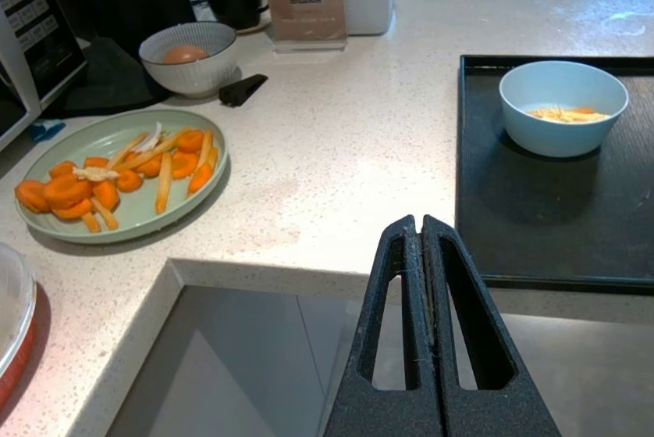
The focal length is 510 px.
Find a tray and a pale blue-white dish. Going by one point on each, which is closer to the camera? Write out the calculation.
Tray: at (629, 219), depth: about 44.1 cm
Pale blue-white dish: at (552, 82), depth: about 53.4 cm
Compare the depths: 44.1 < 53.4
Closer: tray
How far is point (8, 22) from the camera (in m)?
0.49
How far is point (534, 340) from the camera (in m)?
1.29
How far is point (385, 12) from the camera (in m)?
0.69
